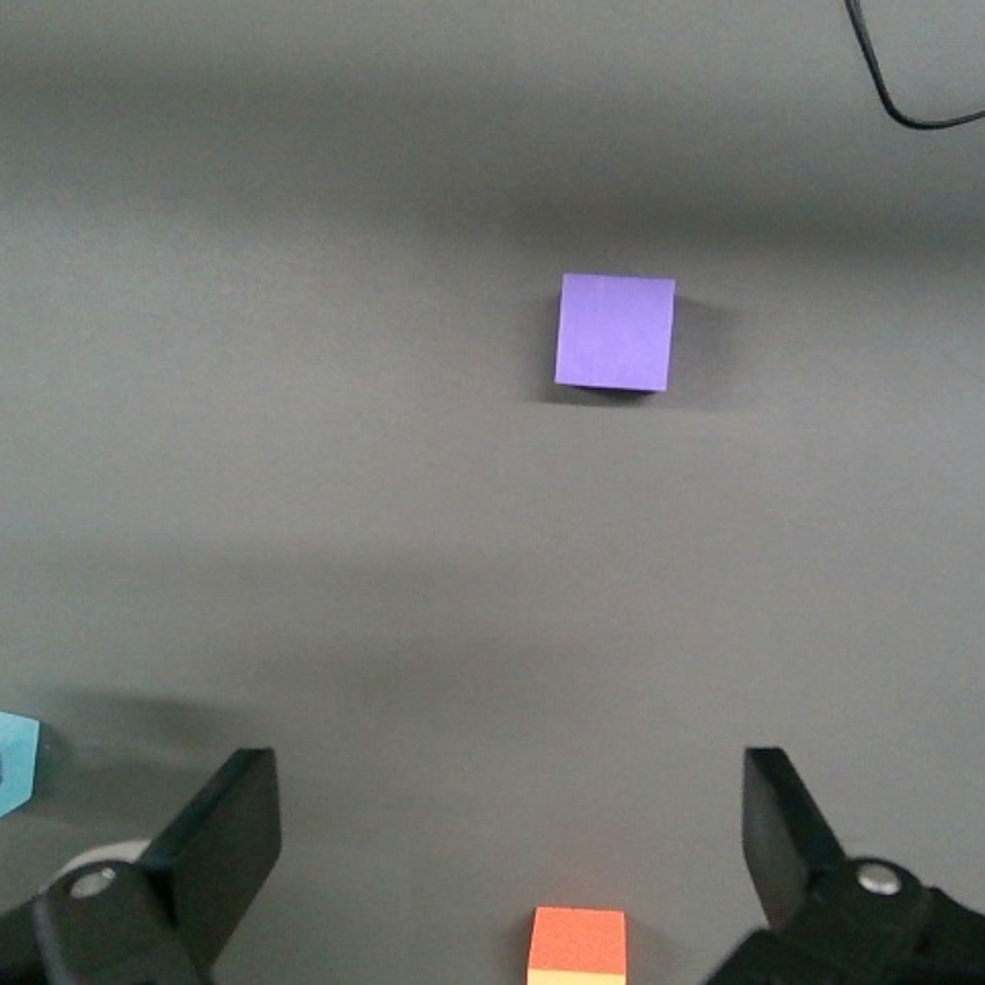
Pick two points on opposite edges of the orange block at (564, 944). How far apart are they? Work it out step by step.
True size ~ 6.2 cm
Endpoints: (530, 944), (626, 944)
Apparent size = 626 - 530 = 96 px
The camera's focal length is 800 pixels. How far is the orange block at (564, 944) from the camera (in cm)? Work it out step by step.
Distance = focal length * true size / apparent size = 800 * 6.2 / 96 = 51.7 cm
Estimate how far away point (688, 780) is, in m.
0.524
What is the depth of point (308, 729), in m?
0.539
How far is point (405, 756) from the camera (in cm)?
53.6
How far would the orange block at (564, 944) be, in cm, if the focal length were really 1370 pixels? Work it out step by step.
Distance = focal length * true size / apparent size = 1370 * 6.2 / 96 = 88.5 cm
